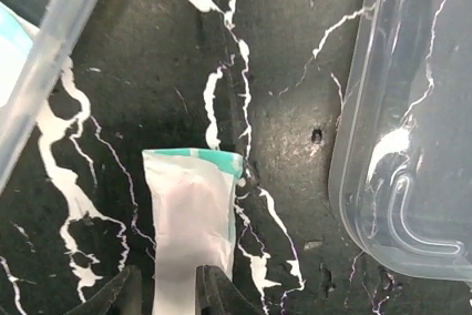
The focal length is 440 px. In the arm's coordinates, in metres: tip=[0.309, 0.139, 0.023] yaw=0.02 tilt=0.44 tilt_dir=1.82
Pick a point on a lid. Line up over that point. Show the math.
Lid: pixel (438, 175)
Where the gripper would land: (169, 265)
Offset right in the picture ≈ 0.086 m
Offset up in the picture ≈ 0.035 m
Picture right, in the arm's axes = (cos(yaw), sin(yaw)) = (cos(0.02), sin(0.02)) = (1.000, 0.020)
Picture up, in the arm's axes = (-sin(yaw), cos(yaw)) = (-0.020, 1.000)
Move = offset right × picture right + offset up × picture up = 0.086 × (1.000, 0.020) + 0.035 × (-0.020, 1.000) = (0.085, 0.037) m
Goal = tip + move = (0.309, 0.139) + (0.085, 0.037) = (0.394, 0.176) m
Length of the move = √(0.085² + 0.037²) = 0.093 m
Lined up to begin with (within 0.02 m)? 0.093 ≥ 0.02, so no
